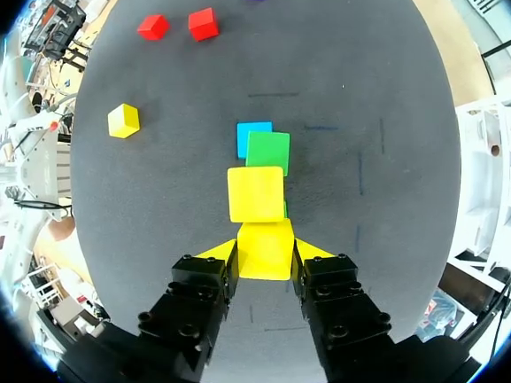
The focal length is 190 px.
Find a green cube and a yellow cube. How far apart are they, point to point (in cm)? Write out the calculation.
Green cube: pixel (268, 148), depth ≈ 12.8 cm
Yellow cube: pixel (254, 186), depth ≈ 9.8 cm
Offset in the image plane ≈ 2.5 cm
Depth offset = 12.8 - 9.8 = 3.0 cm
Distance = sqrt(offset in the image plane^2 + depth offset^2) = sqrt(2.5^2 + 3.0^2) = 3.9 cm
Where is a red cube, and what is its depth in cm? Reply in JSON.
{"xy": [204, 27], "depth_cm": 15.8}
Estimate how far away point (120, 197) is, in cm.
18.9
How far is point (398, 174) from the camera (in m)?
0.186
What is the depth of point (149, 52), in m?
0.181
